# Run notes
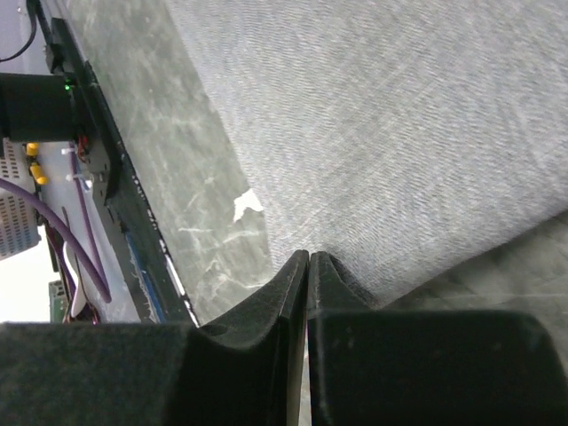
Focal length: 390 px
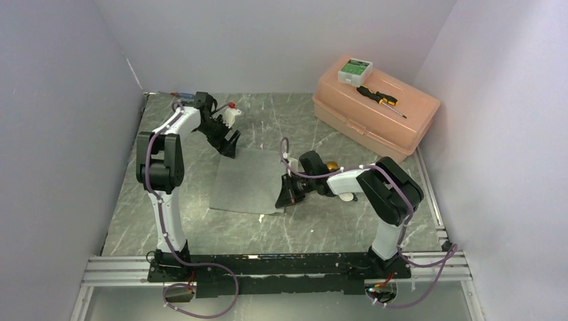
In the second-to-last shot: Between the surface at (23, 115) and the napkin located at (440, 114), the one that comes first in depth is the napkin located at (440, 114).
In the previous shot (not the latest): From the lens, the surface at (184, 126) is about 9.6 in away.
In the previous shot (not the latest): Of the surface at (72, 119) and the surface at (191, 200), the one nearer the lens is the surface at (191, 200).
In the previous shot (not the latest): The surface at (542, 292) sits 3.7 in from the camera.
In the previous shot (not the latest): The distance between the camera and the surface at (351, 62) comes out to 5.0 in.
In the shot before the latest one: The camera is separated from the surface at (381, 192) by 4.9 in.
